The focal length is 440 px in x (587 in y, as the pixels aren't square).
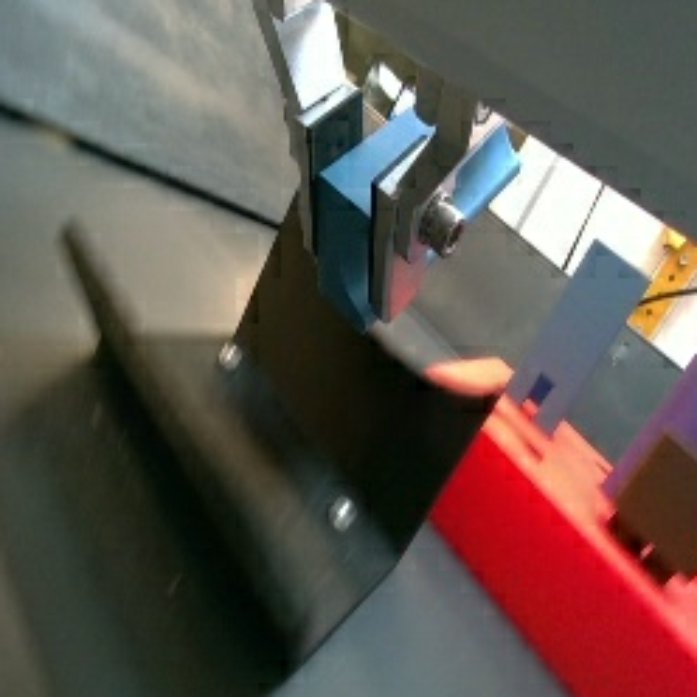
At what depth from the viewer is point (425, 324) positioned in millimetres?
608

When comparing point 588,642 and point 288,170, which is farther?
point 288,170

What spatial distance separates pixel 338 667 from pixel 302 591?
0.021m

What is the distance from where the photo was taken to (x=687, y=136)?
0.054m

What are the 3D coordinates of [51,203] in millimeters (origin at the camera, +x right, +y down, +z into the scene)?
(-155, -57, 223)

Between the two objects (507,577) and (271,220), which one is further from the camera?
(271,220)

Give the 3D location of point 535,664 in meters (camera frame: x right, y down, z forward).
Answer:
(0.088, 0.111, 0.206)

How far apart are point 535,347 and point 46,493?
0.289 meters

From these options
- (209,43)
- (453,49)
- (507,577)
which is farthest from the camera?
(209,43)

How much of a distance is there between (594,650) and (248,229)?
0.349 m

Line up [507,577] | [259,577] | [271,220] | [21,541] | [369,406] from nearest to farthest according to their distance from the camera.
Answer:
[21,541], [259,577], [369,406], [507,577], [271,220]

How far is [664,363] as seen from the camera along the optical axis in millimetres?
517

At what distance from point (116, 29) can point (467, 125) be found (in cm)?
33.5

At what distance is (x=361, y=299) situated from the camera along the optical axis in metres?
0.149

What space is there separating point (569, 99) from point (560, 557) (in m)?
0.191

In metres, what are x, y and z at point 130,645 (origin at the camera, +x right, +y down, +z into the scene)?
(-0.053, 0.054, 0.105)

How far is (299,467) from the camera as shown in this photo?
18.5 cm

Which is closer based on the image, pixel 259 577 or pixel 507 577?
pixel 259 577

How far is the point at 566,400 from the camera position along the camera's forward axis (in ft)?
0.985

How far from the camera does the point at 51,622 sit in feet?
0.323

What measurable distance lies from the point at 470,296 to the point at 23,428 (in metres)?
0.549

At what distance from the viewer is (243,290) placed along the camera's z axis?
11.86 inches

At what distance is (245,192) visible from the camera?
0.430 m
